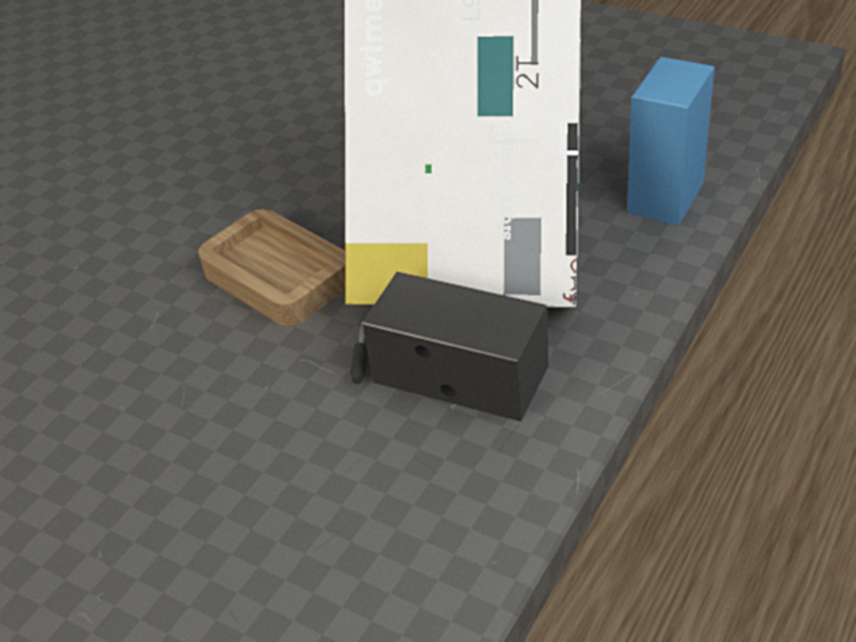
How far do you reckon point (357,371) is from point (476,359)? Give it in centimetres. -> 7.8 centimeters
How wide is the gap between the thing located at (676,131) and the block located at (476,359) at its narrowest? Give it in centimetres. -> 14.0 centimeters
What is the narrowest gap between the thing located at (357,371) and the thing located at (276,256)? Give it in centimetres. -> 3.3 centimeters
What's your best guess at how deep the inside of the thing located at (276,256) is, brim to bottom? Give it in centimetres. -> 0.8 centimeters
